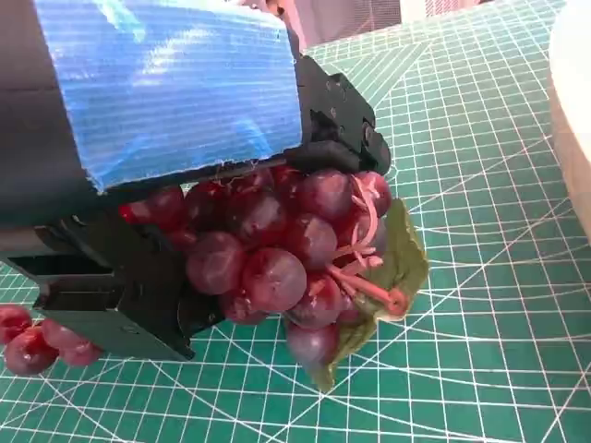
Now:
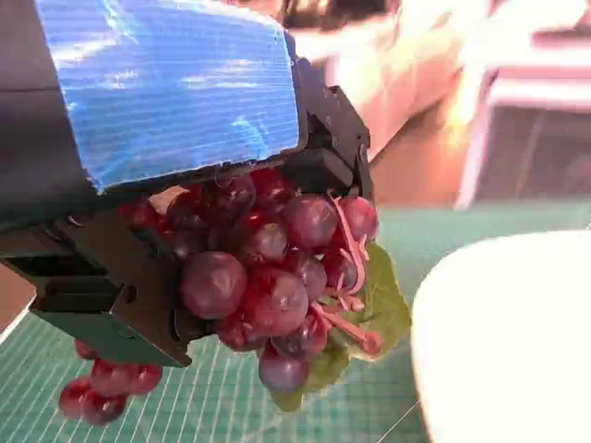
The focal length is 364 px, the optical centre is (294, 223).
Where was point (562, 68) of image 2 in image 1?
out of view
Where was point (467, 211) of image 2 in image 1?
out of view
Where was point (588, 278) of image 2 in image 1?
out of view
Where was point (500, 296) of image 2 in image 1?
out of view
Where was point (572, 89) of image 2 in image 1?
out of view
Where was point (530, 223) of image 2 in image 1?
out of view
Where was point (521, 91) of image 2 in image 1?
out of view
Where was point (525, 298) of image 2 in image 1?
out of view
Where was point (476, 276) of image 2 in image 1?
out of view
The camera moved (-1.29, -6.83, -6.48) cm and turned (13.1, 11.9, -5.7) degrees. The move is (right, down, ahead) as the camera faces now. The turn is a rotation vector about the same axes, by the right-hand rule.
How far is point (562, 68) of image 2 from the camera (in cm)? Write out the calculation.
Match in image 1: out of view, so can't triangulate
Estimated depth ≈ 97.3 cm
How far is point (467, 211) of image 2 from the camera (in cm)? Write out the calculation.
Match in image 1: out of view, so can't triangulate
Estimated depth ≈ 37.8 cm
